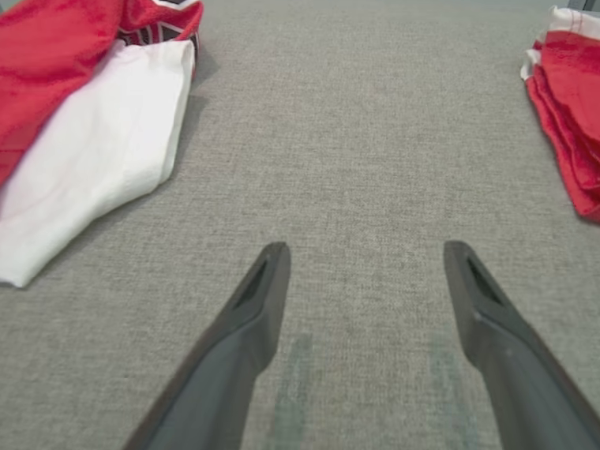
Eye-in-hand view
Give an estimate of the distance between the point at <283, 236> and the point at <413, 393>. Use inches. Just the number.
3.1

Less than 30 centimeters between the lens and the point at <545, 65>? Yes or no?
Yes.

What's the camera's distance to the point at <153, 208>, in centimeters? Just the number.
18.2

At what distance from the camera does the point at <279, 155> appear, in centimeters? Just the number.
19.4

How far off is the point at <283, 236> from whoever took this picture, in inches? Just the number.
6.4

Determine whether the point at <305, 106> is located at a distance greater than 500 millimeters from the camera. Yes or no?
No.

